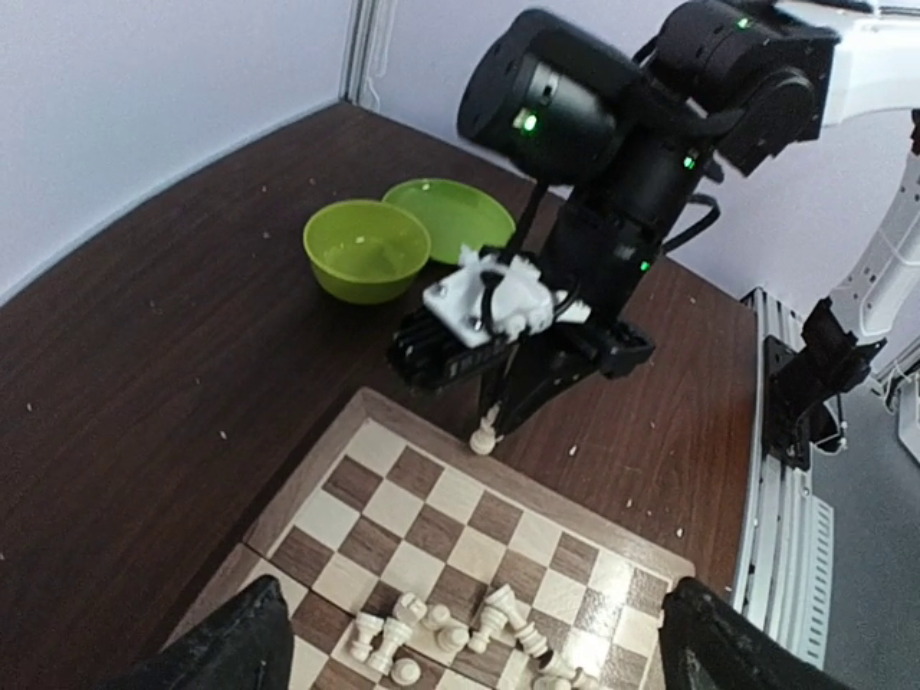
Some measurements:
**Question:** TCP to the lime-green bowl at (365,245), side/vertical/depth components? No need to be exact.
**Answer:** The move is 11 centimeters to the left, 0 centimeters up and 39 centimeters forward.

**Question:** From fingertips to the board at (391,511), what's the distance? No need to be exact.
**Answer:** Approximately 21 centimeters.

